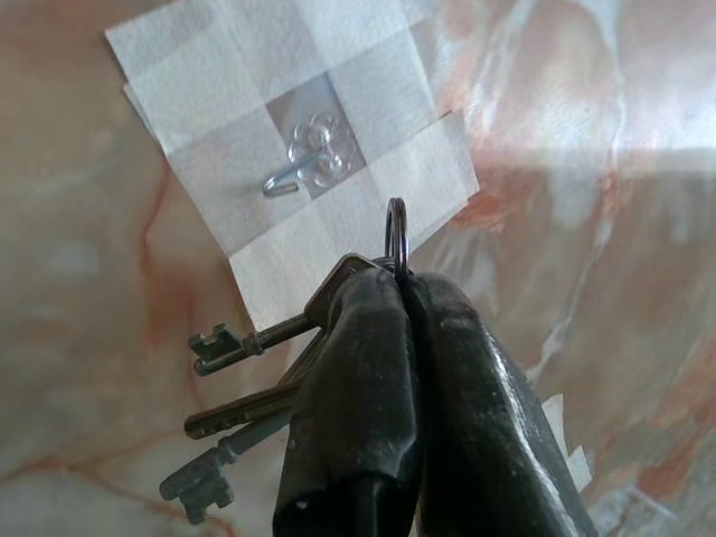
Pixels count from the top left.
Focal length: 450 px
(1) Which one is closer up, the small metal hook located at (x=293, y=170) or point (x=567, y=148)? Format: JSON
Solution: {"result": "small metal hook located at (x=293, y=170)"}
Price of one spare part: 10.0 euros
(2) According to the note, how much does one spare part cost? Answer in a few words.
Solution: 10.0 euros
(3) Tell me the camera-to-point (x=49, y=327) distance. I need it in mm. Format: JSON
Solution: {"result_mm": 131}
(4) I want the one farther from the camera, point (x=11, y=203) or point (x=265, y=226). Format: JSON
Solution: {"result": "point (x=265, y=226)"}
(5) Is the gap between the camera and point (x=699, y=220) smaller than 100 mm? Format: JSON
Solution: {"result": false}
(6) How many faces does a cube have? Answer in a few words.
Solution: Six faces
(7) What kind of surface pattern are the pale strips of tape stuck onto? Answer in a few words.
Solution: A marble-like pattern
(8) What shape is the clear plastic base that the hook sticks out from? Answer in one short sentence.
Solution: It is shaped like a flower with rounded petals.
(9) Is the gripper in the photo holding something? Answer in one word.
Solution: Yes
